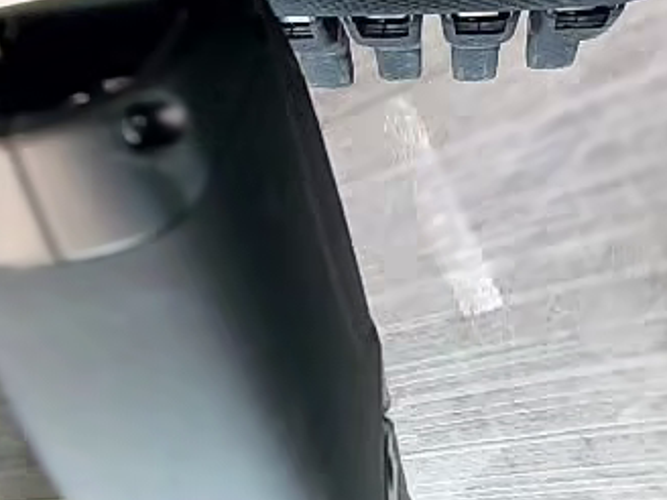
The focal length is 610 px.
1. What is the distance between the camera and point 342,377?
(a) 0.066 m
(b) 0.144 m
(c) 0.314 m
a
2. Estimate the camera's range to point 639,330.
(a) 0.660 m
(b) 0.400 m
a
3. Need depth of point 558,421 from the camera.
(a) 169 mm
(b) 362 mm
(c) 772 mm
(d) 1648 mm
c
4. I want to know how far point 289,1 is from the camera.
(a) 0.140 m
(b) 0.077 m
b
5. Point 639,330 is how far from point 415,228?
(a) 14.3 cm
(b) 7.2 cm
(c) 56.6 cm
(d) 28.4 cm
d
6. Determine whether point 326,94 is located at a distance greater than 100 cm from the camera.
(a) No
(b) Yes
a
